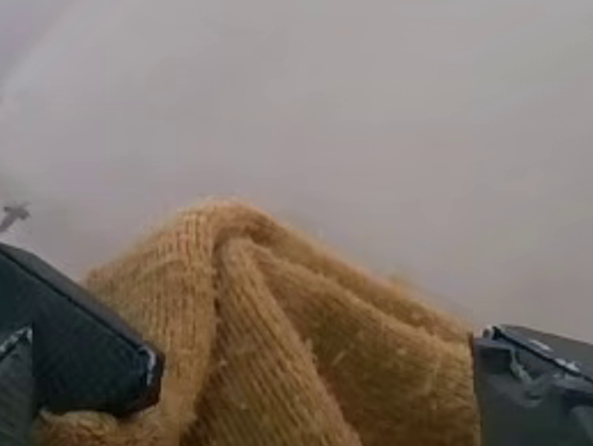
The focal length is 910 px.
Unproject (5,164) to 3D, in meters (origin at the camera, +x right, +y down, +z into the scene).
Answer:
(-0.067, -0.014, 0.203)

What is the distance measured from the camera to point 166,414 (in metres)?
0.101

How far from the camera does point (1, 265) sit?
116 mm

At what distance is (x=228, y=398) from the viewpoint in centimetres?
10.7

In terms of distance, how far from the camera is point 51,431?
0.100 metres

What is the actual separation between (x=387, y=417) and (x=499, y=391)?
0.82 inches

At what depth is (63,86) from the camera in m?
0.213

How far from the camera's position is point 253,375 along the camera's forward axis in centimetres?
10.8

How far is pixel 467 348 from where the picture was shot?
0.116 metres

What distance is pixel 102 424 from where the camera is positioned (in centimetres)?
10.2

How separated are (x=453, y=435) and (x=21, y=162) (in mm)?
128

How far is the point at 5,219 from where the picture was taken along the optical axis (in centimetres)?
19.3

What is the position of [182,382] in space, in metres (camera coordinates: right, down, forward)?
(-0.013, 0.019, 0.104)

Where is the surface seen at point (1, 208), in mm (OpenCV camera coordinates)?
(-66, -3, 196)
